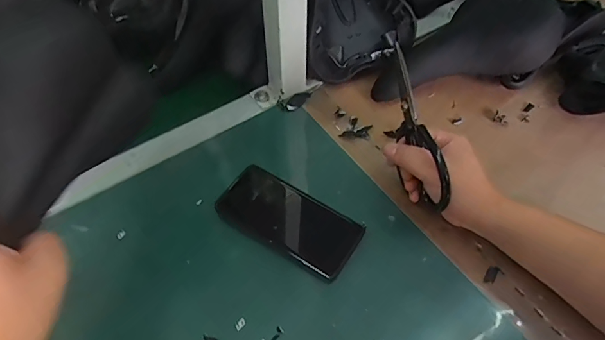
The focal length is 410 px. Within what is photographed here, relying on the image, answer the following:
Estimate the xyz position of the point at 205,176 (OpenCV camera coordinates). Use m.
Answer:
(-0.122, 0.008, 0.517)

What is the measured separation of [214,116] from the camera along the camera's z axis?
556mm

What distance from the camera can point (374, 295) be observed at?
0.427m

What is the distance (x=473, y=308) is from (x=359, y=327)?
4.62 inches

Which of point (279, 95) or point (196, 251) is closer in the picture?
point (196, 251)

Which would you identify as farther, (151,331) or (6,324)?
(151,331)

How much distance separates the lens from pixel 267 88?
0.601m

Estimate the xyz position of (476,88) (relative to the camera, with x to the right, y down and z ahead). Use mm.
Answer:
(262, -124, 622)

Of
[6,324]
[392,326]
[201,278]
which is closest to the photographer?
[6,324]

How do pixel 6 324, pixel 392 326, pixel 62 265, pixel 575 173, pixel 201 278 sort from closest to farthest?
pixel 6 324 → pixel 62 265 → pixel 392 326 → pixel 201 278 → pixel 575 173

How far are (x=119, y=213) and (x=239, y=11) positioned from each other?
28.4 centimetres

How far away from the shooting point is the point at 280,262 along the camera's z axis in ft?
1.491

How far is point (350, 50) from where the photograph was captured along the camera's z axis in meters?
0.605

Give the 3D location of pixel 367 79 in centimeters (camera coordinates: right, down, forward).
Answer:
(9.7, -13.5, 61.7)

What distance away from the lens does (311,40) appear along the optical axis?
544 millimetres

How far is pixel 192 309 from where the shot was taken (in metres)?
0.446

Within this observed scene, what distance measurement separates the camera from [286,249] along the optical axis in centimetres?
45.5

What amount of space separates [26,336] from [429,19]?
73.4 centimetres

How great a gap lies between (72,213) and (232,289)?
212mm

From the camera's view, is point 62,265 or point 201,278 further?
point 201,278

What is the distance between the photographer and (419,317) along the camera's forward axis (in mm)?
410

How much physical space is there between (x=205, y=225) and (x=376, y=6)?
14.83 inches

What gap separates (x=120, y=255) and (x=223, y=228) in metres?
0.119
